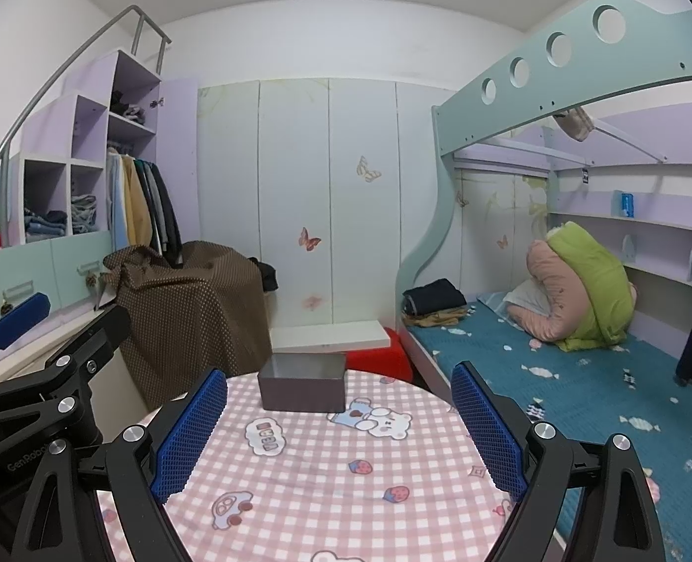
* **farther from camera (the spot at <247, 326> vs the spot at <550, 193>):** the spot at <550, 193>
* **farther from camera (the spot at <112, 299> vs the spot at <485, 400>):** the spot at <112, 299>
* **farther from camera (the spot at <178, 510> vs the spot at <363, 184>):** the spot at <363, 184>
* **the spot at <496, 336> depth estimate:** 140.0 cm
